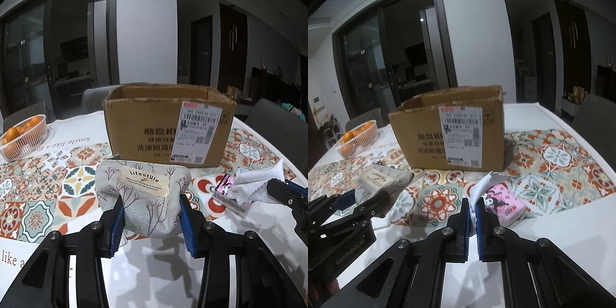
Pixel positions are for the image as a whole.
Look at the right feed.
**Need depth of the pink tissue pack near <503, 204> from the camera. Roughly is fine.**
20 centimeters

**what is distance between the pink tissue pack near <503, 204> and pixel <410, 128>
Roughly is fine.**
22 centimeters

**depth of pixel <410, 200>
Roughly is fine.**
27 centimeters

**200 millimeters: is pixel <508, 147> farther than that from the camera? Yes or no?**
Yes

